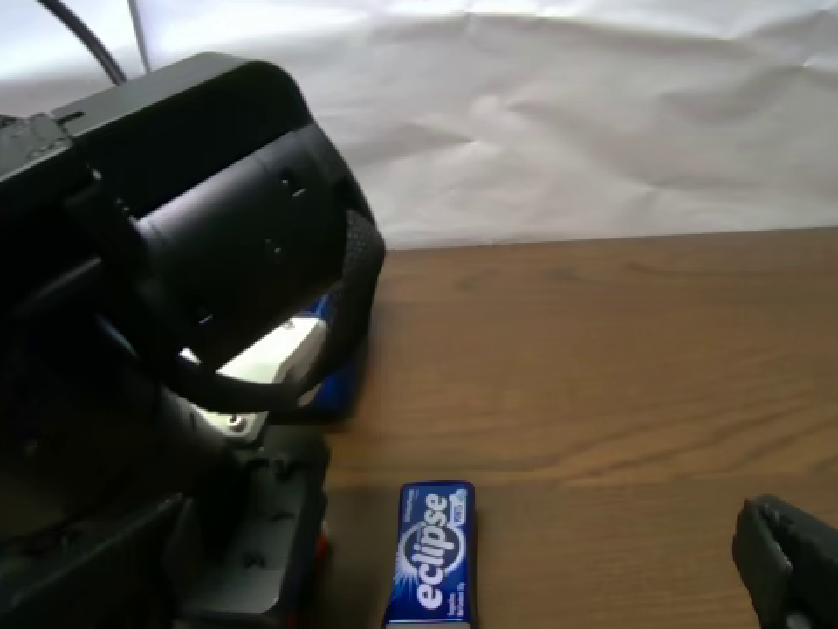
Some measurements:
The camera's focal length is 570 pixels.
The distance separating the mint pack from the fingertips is 7.2 in.
